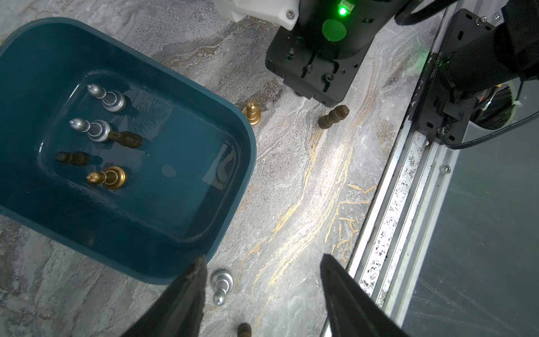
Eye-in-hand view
Shifting the silver pawn at (113,98) which way, left or right in the camera view, would widen the horizontal gap between it and the brown pawn at (337,114)?
Left
Would someone who claims the silver pawn at (113,98) lies left of the image centre be mistaken?
No
